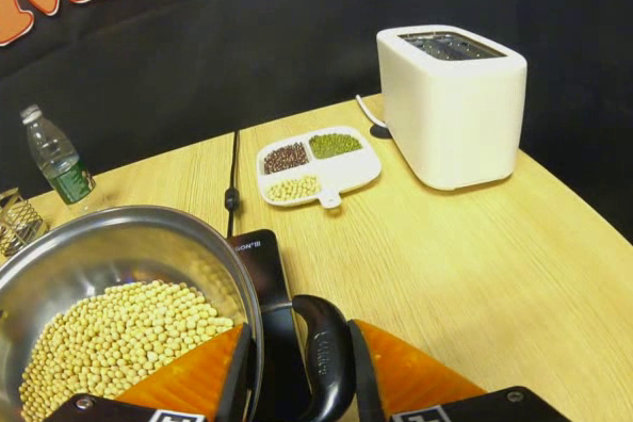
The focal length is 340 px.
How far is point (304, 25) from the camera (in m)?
0.563
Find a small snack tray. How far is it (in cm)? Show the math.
Location: (308, 177)
Opposite edges: (257, 186), (376, 155)
Apparent size = sqrt((376 - 257)^2 + (186 - 155)^2) = 123 px
Real size ≈ 15.4 cm
Distance from the camera = focal length * real size / apparent size = 340 * 15.4 / 123 = 42.6 cm
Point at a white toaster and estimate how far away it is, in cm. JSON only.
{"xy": [455, 78], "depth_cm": 24.1}
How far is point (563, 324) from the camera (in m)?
0.177
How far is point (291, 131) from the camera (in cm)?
55.3
